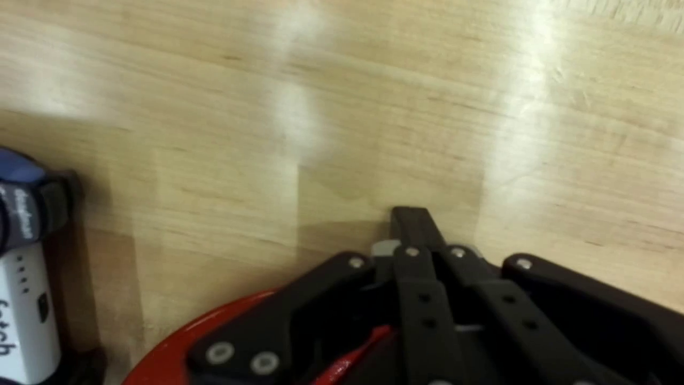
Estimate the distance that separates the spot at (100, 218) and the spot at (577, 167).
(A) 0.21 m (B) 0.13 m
A
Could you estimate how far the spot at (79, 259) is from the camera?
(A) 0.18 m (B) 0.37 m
A
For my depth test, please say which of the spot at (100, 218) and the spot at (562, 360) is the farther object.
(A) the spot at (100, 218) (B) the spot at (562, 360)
A
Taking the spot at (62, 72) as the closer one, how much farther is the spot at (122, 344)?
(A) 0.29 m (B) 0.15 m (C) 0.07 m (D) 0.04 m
D
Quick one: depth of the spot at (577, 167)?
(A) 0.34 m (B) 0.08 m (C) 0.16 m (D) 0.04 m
C
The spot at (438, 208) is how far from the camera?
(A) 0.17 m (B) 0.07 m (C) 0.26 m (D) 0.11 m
A
